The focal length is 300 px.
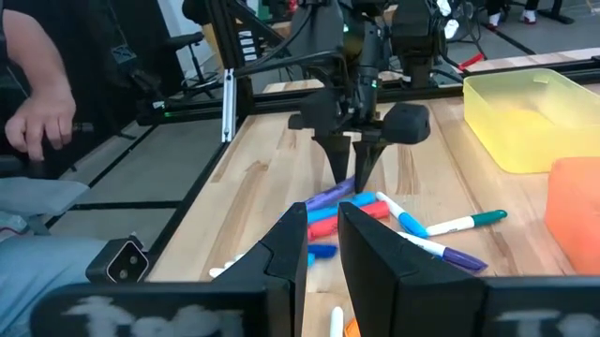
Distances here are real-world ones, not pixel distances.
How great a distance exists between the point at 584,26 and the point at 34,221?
4767 millimetres

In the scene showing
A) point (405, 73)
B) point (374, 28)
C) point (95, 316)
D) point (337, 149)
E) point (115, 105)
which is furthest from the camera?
point (115, 105)

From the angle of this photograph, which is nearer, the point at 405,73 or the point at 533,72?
the point at 533,72

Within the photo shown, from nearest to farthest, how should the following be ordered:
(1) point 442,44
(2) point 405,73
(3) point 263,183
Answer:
(3) point 263,183 → (1) point 442,44 → (2) point 405,73

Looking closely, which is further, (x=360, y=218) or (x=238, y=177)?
(x=238, y=177)

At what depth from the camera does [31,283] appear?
58.8cm

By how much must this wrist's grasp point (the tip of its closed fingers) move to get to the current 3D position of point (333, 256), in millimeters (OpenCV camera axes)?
(28, 78, 218)

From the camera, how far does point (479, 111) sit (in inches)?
17.44

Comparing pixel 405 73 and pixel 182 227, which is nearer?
pixel 182 227

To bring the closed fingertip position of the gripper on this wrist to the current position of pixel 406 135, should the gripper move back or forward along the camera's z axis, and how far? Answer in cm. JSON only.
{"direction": "forward", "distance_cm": 21.1}

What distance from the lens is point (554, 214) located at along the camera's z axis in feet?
0.97

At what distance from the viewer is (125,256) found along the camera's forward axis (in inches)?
12.45

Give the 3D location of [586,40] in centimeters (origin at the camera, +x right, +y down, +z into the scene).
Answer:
(277.8, -121.4, 290.8)

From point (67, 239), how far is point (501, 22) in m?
4.76

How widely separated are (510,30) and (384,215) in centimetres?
433.1

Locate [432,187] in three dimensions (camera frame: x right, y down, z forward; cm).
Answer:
(17.3, 2.7, 38.9)

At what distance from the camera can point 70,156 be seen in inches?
105.58

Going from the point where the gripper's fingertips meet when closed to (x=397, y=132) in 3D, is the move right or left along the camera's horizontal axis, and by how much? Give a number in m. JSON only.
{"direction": "right", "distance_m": 0.096}

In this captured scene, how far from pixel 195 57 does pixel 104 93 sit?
40.10 inches

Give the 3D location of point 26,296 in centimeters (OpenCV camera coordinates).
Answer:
(-51.7, 24.7, 57.6)

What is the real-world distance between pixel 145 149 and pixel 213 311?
302.8 cm

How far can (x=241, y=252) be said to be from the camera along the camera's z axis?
1.163 feet

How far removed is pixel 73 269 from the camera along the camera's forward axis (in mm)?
608

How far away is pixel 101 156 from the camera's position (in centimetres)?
278.1

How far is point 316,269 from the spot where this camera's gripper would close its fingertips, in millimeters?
227

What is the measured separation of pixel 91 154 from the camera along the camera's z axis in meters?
2.85

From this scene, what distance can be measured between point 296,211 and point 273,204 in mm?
322
